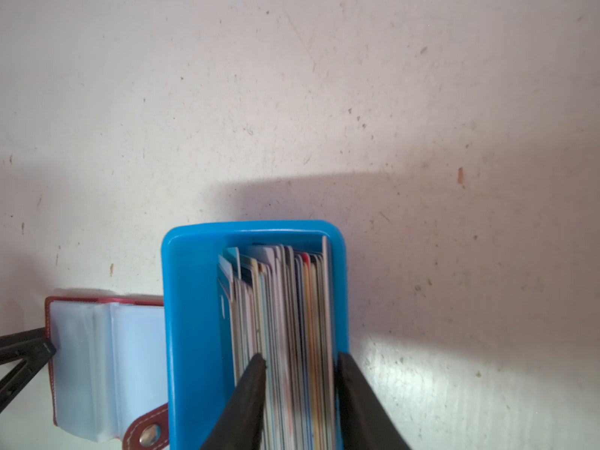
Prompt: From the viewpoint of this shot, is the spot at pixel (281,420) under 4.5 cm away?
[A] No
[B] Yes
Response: A

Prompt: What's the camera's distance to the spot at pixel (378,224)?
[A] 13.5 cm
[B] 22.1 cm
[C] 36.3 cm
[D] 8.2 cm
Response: A

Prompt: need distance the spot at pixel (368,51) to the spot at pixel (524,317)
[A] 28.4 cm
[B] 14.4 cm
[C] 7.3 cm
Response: B

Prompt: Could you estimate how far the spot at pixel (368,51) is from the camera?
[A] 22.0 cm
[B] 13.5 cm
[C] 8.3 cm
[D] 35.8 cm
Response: B

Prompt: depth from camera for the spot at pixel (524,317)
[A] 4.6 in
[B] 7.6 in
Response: A

